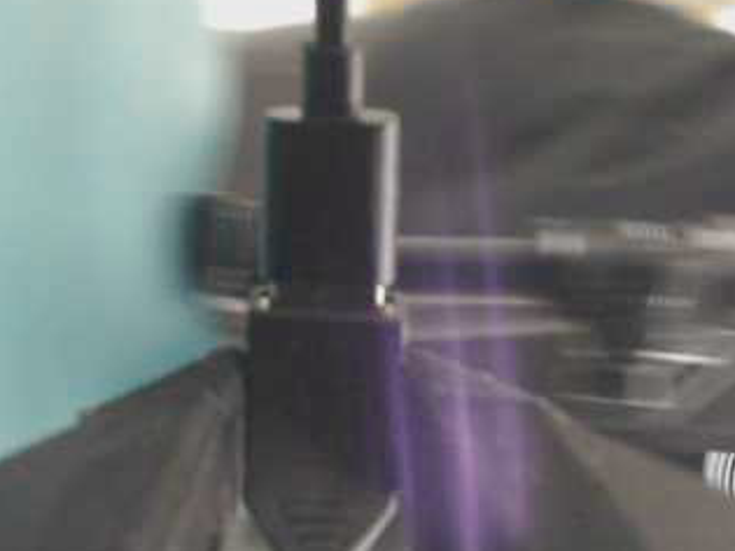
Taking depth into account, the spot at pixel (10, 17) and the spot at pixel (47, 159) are 0.044 m apart.
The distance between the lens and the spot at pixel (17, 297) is 0.390 m.
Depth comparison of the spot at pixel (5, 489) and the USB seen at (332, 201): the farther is the USB seen at (332, 201).
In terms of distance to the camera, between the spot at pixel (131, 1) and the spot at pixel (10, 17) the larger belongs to the spot at pixel (131, 1).
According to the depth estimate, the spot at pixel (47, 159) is 0.406 m from the camera.
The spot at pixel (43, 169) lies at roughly 0.403 m from the camera.
